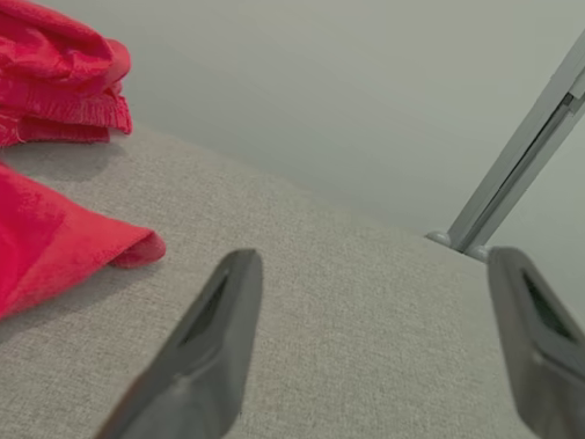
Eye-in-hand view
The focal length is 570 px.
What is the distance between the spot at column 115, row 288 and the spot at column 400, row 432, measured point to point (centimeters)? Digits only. 14.9
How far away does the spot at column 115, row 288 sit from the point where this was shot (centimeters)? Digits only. 28.2
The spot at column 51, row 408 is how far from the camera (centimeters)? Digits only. 22.6
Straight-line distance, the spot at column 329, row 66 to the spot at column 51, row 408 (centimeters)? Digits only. 51.8
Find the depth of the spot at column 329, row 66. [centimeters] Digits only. 66.3
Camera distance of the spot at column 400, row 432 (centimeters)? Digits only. 27.2
